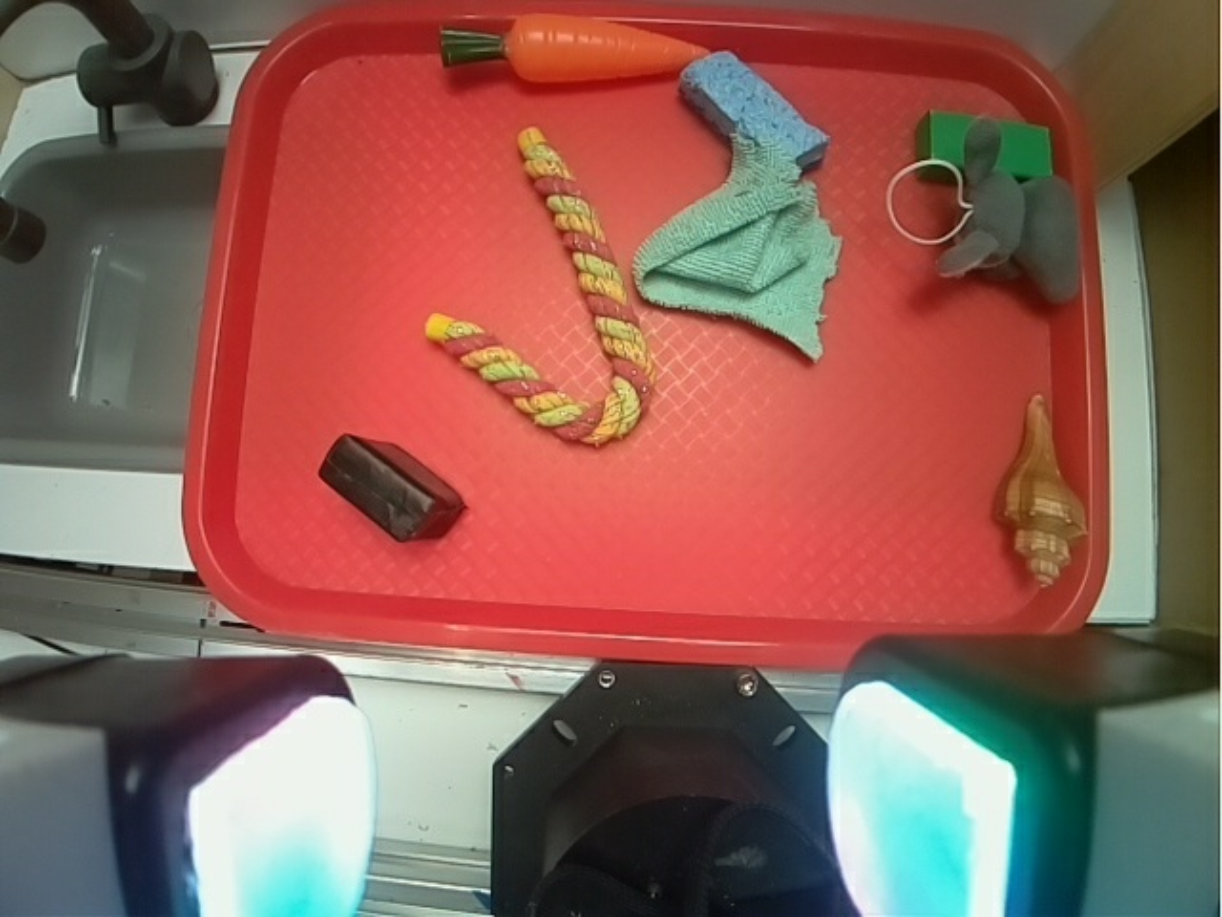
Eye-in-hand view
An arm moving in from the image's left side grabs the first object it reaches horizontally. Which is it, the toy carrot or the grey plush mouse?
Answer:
the toy carrot
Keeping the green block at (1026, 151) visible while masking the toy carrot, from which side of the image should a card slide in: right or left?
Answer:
left
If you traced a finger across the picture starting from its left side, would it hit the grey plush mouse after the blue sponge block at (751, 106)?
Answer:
yes
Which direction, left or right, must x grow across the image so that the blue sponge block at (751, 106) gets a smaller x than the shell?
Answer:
right
